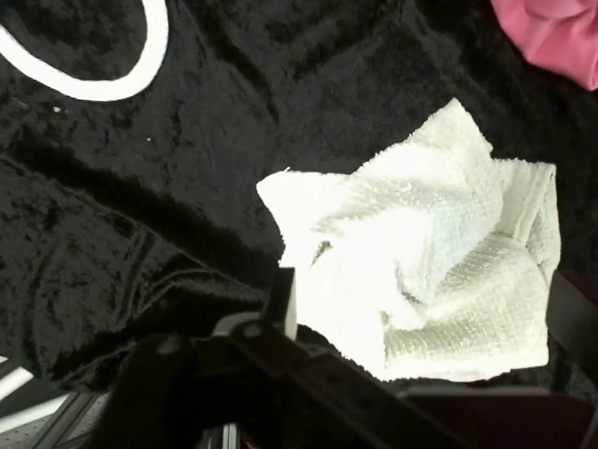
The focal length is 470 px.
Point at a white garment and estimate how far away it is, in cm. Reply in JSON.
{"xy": [420, 235], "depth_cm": 25.8}
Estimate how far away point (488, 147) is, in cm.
30.5
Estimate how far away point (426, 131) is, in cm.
30.1
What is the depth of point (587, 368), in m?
0.14
